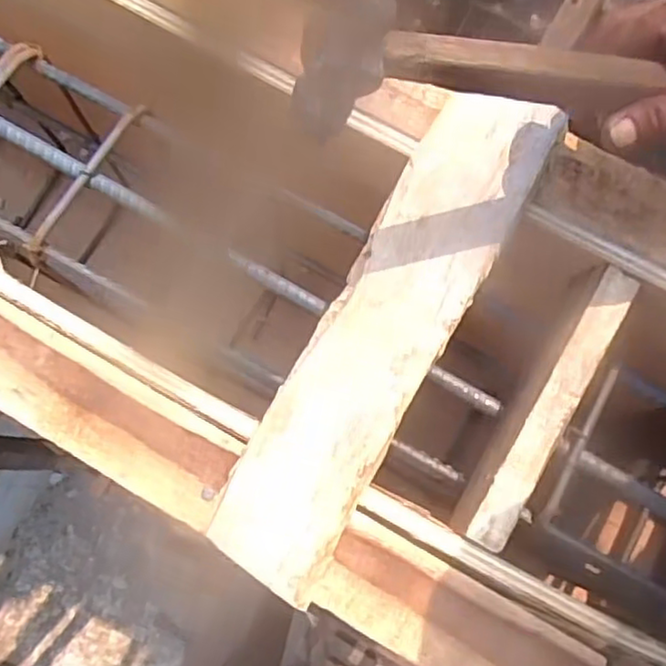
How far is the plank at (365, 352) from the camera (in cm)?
41.5
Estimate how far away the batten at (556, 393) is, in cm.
43.9
